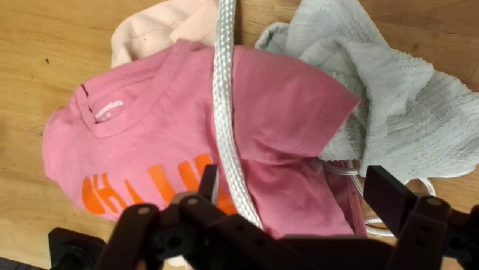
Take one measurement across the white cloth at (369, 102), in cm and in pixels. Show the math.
True size ~ 18.3 cm
Opposite edges: (269, 26), (464, 174)
Size in pixels = sqrt((464 - 269)**2 + (174 - 26)**2) = 245 px
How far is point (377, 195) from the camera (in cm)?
14.7
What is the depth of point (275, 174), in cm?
20.6
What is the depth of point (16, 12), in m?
0.265
